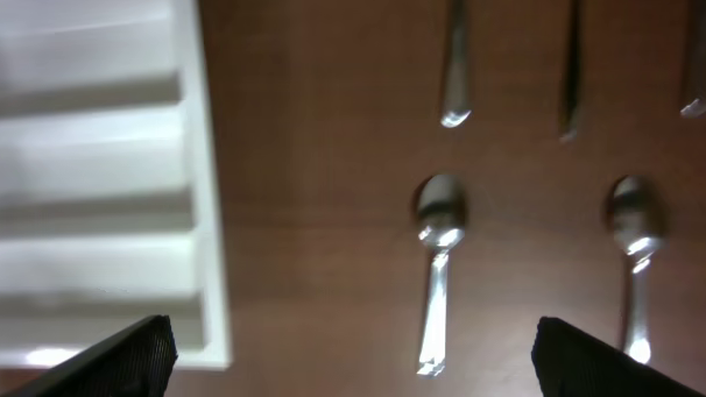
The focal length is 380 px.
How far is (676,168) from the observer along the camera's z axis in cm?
31.1

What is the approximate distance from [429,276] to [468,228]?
56 mm

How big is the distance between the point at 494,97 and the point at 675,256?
20.4 centimetres

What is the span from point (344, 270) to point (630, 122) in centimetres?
27.3

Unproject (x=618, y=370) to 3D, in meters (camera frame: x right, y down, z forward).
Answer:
(0.047, 0.030, 0.066)

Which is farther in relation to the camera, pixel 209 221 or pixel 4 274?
pixel 4 274

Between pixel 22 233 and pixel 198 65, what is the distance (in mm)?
264

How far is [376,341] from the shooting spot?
35.5 cm

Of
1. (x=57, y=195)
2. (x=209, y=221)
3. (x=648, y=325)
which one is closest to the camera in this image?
(x=209, y=221)

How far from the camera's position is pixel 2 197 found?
0.373 m

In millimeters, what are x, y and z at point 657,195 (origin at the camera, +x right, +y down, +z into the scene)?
(255, -3, 315)

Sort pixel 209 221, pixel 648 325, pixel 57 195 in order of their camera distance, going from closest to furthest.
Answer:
pixel 209 221 → pixel 648 325 → pixel 57 195

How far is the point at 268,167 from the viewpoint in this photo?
1.134 ft

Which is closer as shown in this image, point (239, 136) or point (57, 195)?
point (239, 136)

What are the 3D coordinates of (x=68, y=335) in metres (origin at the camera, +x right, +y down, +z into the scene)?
(-0.270, 0.130, 0.354)

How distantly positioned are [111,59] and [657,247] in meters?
0.515

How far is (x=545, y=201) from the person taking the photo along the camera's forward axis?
325 millimetres

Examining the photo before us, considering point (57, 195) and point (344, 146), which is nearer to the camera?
point (344, 146)

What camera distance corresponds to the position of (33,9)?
31.5cm

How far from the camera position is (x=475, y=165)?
0.327 metres

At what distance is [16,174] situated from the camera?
37.1 centimetres

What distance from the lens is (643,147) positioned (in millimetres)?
312

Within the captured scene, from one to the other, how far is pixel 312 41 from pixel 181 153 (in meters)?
0.158
